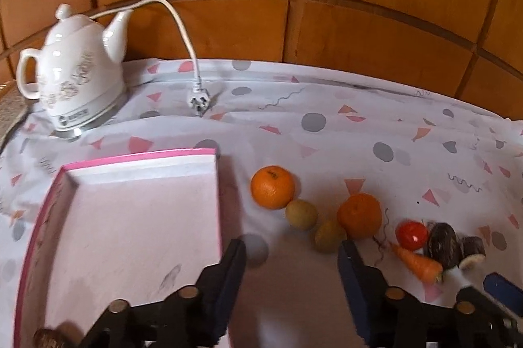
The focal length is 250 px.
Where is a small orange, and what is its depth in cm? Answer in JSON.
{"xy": [273, 183], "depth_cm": 20.3}
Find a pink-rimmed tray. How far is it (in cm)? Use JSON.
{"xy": [130, 228], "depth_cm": 18.1}
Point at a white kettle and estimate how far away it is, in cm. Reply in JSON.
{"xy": [94, 83], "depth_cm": 24.2}
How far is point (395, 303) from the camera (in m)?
0.07
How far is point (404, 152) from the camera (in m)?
0.31
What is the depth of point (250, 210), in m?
0.22
